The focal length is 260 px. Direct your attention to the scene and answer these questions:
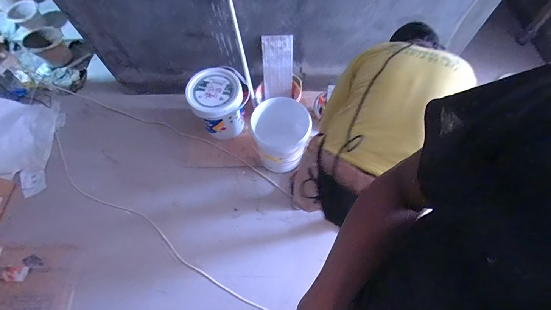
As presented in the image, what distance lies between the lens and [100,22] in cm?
149.3

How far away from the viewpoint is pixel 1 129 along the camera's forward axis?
1666mm

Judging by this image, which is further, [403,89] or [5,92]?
[5,92]

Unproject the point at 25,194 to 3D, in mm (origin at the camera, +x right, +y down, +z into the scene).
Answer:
(-1490, 238, 1565)

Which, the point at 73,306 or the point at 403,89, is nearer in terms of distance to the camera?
the point at 403,89

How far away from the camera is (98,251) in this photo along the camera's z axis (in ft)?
4.695

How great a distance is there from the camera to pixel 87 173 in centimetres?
165.2

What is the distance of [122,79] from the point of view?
1.756 meters

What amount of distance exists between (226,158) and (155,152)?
465 mm

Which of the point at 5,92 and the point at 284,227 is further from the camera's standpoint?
the point at 5,92

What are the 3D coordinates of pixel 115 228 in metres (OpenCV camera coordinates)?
(-0.906, 0.417, 1.486)

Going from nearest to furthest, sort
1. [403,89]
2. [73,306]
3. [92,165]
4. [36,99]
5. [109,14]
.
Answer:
[403,89] < [73,306] < [109,14] < [92,165] < [36,99]

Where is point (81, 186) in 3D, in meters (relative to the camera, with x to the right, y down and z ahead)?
(-1.187, 0.194, 1.607)

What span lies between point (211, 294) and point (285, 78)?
127.0cm

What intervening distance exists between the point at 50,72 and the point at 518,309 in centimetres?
285.9

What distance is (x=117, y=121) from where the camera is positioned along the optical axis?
1811 millimetres

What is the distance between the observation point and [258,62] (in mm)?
1540

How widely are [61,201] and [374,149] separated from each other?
179.8cm

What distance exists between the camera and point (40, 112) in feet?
6.070

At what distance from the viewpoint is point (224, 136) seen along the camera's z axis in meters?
1.643

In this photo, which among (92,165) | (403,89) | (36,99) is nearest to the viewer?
(403,89)

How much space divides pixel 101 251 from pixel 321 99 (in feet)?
4.973

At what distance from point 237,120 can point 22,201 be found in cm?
135.0
